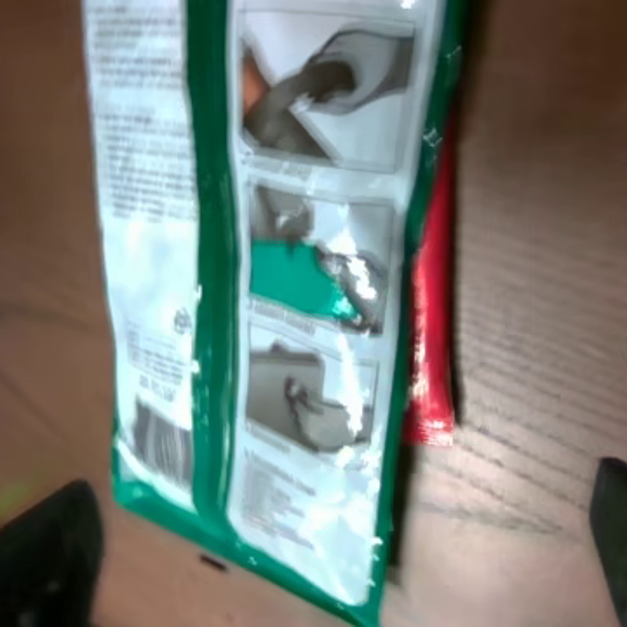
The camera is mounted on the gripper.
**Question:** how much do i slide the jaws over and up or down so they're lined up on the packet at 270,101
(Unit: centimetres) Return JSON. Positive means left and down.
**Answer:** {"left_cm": 1.9, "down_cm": -5.8}

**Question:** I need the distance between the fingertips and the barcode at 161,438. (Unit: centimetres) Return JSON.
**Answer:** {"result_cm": 15.5}

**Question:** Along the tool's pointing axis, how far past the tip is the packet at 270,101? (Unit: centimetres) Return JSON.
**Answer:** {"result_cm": 10.3}

